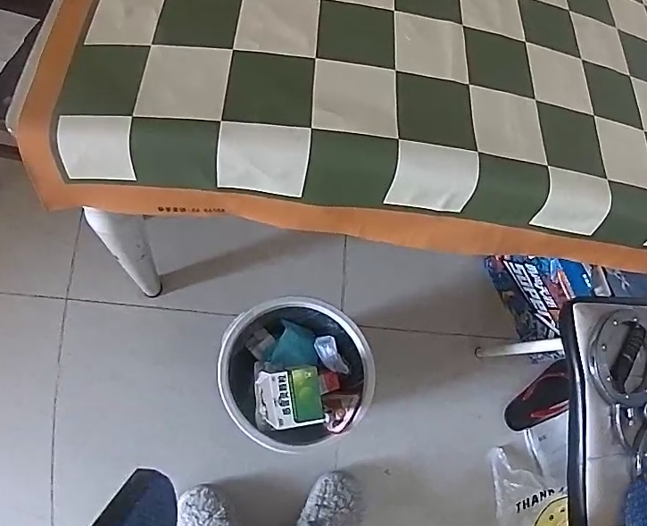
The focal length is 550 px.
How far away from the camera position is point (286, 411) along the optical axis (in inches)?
31.15

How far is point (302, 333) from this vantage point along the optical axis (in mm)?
920

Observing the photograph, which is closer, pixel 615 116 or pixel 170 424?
pixel 615 116

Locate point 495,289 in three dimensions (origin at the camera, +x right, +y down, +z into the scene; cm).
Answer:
(40.5, 6.1, 124.6)

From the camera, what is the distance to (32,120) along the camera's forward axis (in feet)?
1.336

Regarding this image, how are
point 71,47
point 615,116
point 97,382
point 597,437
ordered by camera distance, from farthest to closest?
point 97,382
point 597,437
point 615,116
point 71,47

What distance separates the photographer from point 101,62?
435mm

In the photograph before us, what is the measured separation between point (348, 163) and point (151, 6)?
9.74 inches

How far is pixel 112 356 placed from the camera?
1051mm

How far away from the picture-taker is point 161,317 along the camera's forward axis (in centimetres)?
109.3

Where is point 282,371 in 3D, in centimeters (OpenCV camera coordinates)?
(-6.3, 16.1, 81.3)

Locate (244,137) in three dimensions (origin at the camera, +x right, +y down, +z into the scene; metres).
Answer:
(-0.065, -0.103, 0.437)

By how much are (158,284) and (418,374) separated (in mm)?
583

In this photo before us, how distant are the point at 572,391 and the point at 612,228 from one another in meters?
0.364

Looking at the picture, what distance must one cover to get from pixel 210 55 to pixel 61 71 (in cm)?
13.6

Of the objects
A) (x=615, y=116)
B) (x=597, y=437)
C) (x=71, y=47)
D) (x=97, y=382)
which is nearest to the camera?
(x=71, y=47)

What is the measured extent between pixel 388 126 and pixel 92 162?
25.8 cm

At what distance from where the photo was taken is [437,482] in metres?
1.095

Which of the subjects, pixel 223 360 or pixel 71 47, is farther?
pixel 223 360

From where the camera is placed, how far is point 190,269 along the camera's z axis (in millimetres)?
1132

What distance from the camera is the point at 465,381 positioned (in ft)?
3.843

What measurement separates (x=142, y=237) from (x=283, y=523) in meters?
0.637

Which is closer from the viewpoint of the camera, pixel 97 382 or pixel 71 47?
pixel 71 47
